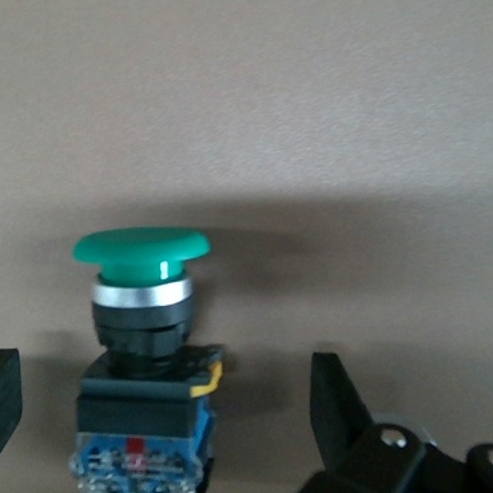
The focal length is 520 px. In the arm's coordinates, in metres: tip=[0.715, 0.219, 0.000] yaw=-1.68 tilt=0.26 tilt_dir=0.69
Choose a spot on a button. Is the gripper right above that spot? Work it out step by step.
Button: at (144, 317)
Where the gripper would land: (171, 367)
Error right in the picture ≈ -0.001 m
Error up in the picture ≈ 0.021 m
Picture right, in the arm's axes = (cos(yaw), sin(yaw)) = (cos(-1.68), sin(-1.68)) = (-0.109, -0.994)
Picture up, in the arm's axes = (-sin(yaw), cos(yaw)) = (0.994, -0.109)
Move = error right × picture right + error up × picture up = -0.001 × (-0.109, -0.994) + 0.021 × (0.994, -0.109) = (0.021, -0.001) m
New position = tip + move = (0.715, 0.219) + (0.021, -0.001) = (0.736, 0.218) m
Distance to move = √(0.021² + (-0.001)²) = 0.021 m
Lined up (within 0.02 m)? 0.021 ≥ 0.02, so no
